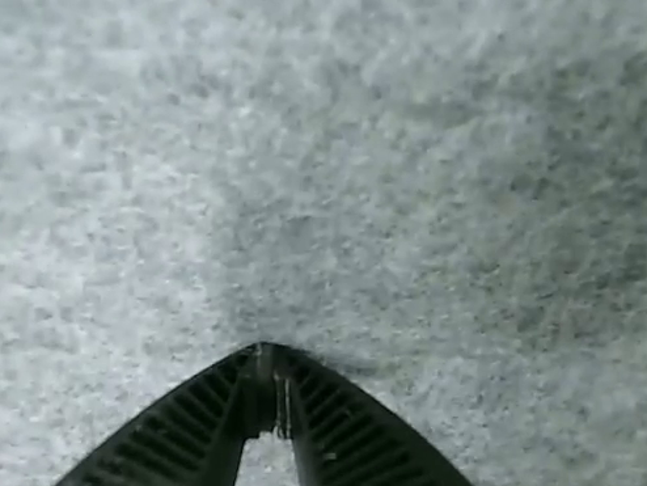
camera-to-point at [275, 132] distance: 0.094 meters
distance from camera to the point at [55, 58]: 0.088 meters
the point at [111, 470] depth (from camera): 0.087 meters
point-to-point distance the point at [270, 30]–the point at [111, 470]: 0.069 meters
